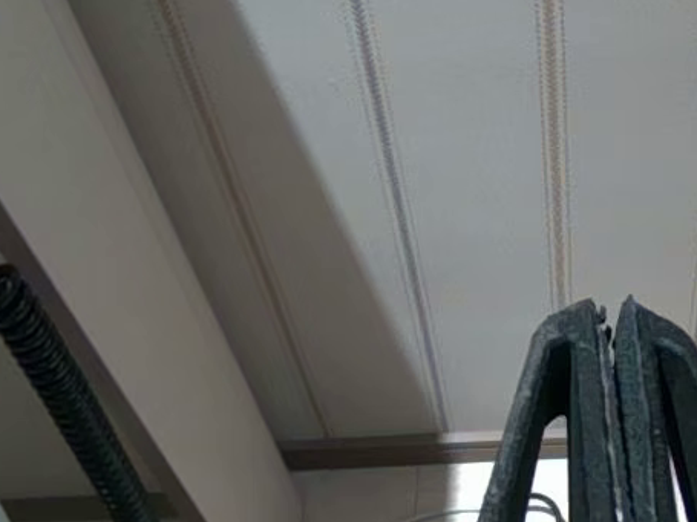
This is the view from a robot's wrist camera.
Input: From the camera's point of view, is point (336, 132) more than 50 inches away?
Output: no
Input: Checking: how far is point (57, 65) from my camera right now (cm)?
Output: 62.6 centimetres
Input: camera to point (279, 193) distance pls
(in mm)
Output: 798 millimetres
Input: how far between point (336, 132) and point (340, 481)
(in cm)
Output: 45.4 centimetres
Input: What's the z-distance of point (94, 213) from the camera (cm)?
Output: 64.7 centimetres
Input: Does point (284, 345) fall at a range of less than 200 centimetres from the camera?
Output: yes
